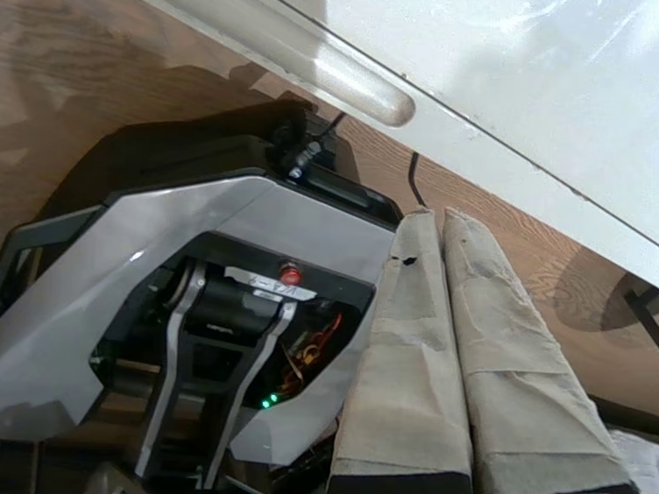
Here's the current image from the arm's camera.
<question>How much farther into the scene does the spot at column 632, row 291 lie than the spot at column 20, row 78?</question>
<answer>~0.597 m</answer>
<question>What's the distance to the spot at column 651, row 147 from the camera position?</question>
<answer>~0.213 m</answer>
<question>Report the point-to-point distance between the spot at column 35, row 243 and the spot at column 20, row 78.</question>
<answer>~0.240 m</answer>
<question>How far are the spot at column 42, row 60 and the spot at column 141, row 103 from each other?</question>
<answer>~0.124 m</answer>
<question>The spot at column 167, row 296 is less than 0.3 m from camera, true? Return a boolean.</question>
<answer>false</answer>
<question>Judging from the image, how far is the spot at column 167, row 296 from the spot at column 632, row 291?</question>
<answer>~1.135 m</answer>
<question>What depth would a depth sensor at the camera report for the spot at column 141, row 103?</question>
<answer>~0.819 m</answer>
